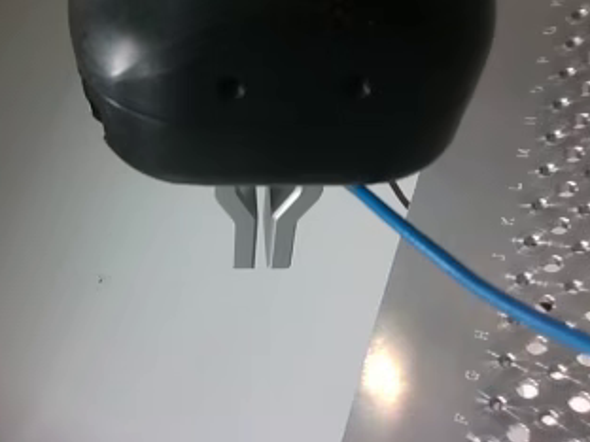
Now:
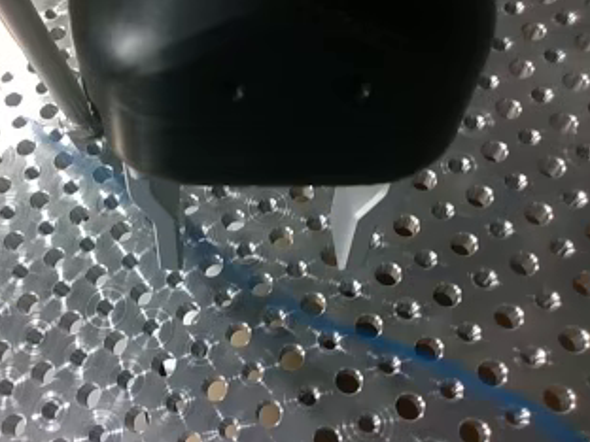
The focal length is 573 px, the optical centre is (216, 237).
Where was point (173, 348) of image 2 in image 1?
out of view
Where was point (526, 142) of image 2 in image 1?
out of view
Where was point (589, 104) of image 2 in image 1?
out of view
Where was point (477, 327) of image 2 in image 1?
out of view
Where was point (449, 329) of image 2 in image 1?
out of view
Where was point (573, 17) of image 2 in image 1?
out of view
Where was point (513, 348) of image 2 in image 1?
out of view
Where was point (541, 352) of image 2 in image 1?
out of view
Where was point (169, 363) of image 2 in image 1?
out of view
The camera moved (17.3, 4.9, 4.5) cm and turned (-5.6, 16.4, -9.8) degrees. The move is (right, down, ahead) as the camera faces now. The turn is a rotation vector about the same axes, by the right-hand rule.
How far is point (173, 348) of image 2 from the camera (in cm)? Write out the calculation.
Same point in image 1: out of view, so can't triangulate
Depth by eye ≈ 20.5 cm
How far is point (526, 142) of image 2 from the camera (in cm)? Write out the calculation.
Same point in image 1: out of view, so can't triangulate
Depth by eye ≈ 21.5 cm
